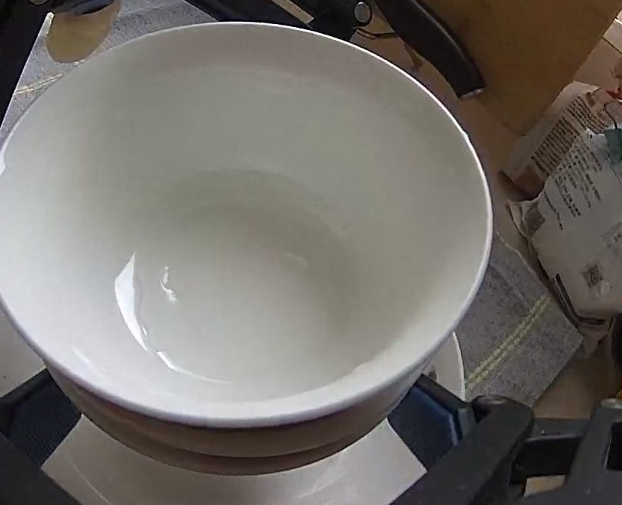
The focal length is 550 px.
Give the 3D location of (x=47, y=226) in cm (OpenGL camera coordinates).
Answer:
(-5.9, 0.6, -11.6)

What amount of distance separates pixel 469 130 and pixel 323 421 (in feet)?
1.18

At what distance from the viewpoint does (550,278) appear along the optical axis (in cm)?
32.2

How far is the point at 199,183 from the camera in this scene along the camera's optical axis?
151 millimetres

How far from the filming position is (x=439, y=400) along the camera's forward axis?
0.12 meters

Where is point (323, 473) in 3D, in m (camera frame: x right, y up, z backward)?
(0.006, -0.083, -0.200)

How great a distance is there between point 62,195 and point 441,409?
9.9 cm

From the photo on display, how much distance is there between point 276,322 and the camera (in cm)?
14.2

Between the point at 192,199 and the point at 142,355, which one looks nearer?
the point at 142,355

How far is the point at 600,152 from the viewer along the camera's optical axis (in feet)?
0.97

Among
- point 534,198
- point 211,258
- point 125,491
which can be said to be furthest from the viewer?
point 534,198

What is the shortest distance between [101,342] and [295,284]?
5.3 cm

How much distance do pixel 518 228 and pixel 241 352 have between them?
0.27m

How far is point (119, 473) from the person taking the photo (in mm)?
182

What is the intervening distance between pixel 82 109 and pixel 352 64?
0.07m

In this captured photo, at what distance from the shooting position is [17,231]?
0.10 metres

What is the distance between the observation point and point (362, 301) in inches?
5.55

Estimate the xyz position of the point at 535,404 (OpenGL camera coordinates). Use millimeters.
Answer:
(122, -81, -275)

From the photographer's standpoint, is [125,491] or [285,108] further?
[125,491]

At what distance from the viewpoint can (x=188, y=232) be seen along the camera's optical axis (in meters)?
0.15

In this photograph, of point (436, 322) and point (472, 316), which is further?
point (472, 316)

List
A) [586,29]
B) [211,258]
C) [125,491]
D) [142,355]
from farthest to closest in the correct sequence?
[586,29] → [125,491] → [211,258] → [142,355]

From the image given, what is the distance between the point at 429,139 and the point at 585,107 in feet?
0.87
